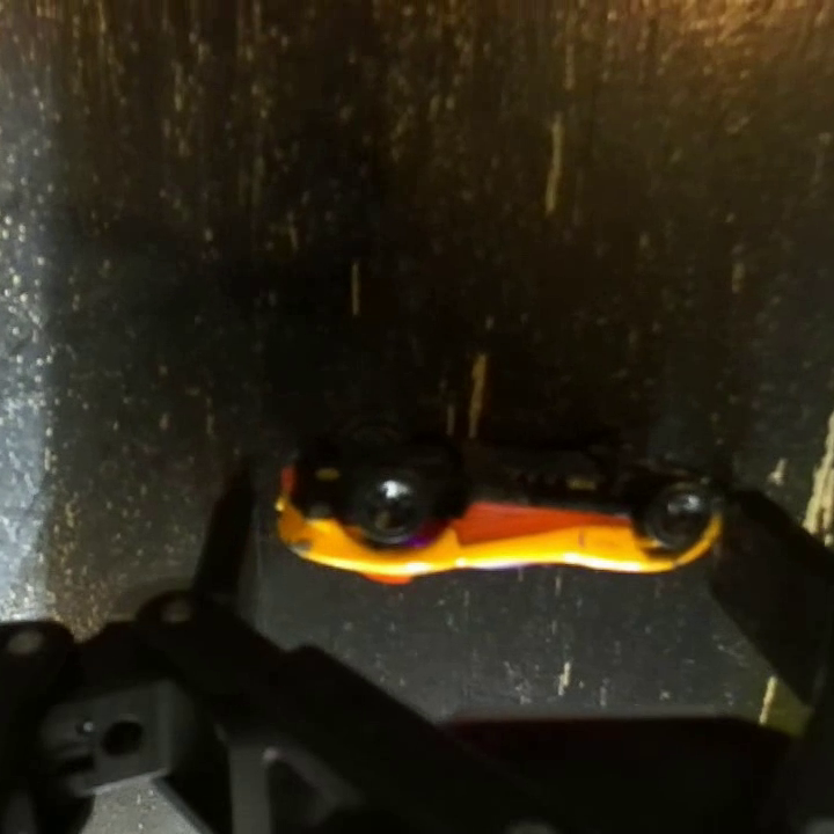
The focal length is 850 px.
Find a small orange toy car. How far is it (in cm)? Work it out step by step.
Position in the image: (403, 507)
Edges: (279, 498), (717, 536)
Size in pixels = sqrt((717 - 279)^2 + (536 - 498)^2) = 440 px
Actual size ≈ 7.2 cm
Depth = focal length * actual size / size in pixels = 850 * 7.2 / 440 = 13.9 cm
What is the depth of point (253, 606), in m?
0.14
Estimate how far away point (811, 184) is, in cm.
14.6
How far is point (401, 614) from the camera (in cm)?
17.1
